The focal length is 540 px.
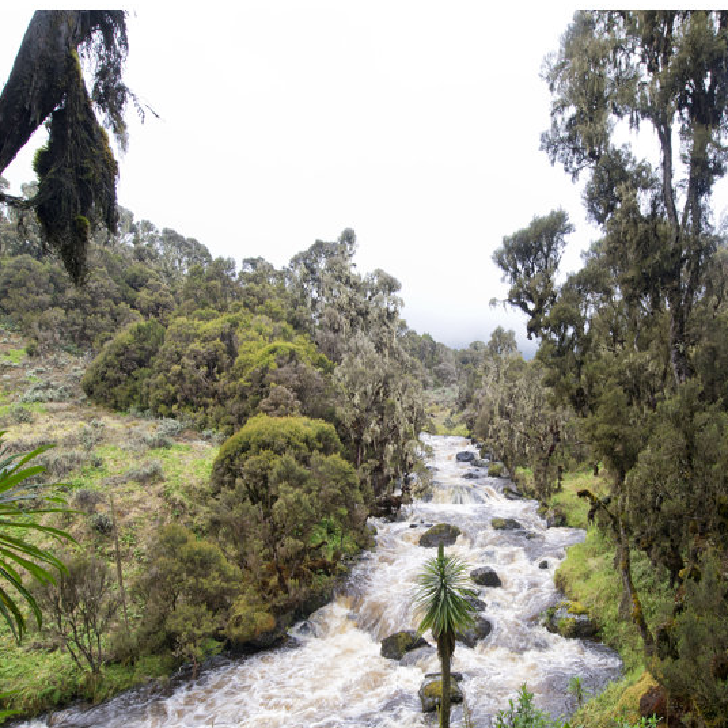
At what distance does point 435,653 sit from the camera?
829cm

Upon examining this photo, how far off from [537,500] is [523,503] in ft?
1.71

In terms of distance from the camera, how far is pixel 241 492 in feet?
38.2

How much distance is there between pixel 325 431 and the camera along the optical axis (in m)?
14.3

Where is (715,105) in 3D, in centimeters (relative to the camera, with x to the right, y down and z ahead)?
(671, -473, 1066)

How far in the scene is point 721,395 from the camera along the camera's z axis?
8.13 meters

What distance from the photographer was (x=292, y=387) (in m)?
16.4

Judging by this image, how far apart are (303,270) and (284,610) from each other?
16.7 metres

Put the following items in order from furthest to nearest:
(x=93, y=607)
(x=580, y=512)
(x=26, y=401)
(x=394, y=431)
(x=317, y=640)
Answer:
(x=394, y=431), (x=580, y=512), (x=26, y=401), (x=317, y=640), (x=93, y=607)

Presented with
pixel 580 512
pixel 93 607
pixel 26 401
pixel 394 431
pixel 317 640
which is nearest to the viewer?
pixel 93 607

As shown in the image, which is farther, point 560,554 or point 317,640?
point 560,554

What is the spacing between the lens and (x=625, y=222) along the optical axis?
11.1 m

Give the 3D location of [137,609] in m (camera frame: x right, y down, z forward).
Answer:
(-3.33, 3.74, 8.18)

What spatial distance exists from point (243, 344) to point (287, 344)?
4.04 ft

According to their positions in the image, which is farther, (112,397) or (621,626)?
(112,397)

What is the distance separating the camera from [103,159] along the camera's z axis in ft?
19.3

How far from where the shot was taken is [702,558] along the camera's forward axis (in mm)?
5823

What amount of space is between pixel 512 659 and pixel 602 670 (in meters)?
1.48

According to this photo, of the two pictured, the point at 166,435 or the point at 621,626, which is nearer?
the point at 621,626

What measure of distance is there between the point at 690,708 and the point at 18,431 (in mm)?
11214

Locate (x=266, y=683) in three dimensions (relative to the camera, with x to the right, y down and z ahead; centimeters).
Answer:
(-153, 502, 794)

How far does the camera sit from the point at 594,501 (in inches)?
326

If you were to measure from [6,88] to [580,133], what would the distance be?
411 inches
